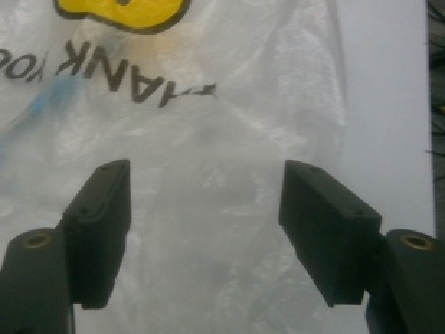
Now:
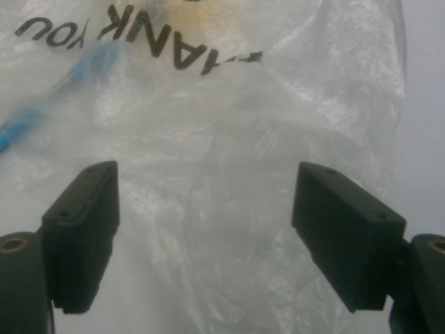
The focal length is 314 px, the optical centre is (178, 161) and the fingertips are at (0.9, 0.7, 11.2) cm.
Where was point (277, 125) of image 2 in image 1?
[225, 164]
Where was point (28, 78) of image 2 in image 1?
out of view
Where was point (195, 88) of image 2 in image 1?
[152, 122]
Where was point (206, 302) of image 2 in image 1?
out of view
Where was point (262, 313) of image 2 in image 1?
out of view
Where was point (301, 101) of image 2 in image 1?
[254, 130]
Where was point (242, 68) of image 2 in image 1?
[197, 101]
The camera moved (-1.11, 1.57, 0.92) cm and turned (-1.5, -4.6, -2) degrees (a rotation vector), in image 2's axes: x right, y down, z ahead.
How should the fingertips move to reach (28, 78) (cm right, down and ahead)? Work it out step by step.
Same point in image 1: out of view, so can't triangulate
Estimated depth: about 23.1 cm
Right of the camera = (x - centre x) * depth / focal length = (28 - 178) * 23.1 / 314 = -11.0 cm
Down from the camera = (y - centre y) * depth / focal length = (78 - 161) * 23.1 / 314 = -6.1 cm
Offset = (right, down, depth) - fingertips = (-11.0, -6.1, 23.1) - (0.9, 0.7, 11.2) = (-11.9, -6.8, 11.9) cm
Would the fingertips close on that exact spot? no
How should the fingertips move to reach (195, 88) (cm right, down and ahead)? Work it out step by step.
Same point in image 1: (152, 122)
Lens distortion: small
Corrected for the turn = (152, 122) rotated by (1.5, 4.6, 2) degrees = (179, 113)
Disparity in y = 113 - 88 = 25 px
Pixels from centre = 113 - 161 = -48 px
Depth = (focal length * move down - pixels from centre * move ahead) / disparity = (314 * 1.57 - (-48) * 0.92) / 25 = (492.98 - (-44.16)) / 25 = 537.14 / 25 = 21.5 cm
Right of the camera = (x - centre x) * depth / focal length = (195 - 178) * 21.5 / 314 = 1.2 cm
Down from the camera = (y - centre y) * depth / focal length = (88 - 161) * 21.5 / 314 = -5.0 cm
Offset = (right, down, depth) - fingertips = (1.2, -5.0, 21.5) - (0.9, 0.7, 11.2) = (0.3, -5.7, 10.3) cm
Would the fingertips close on that exact spot? no
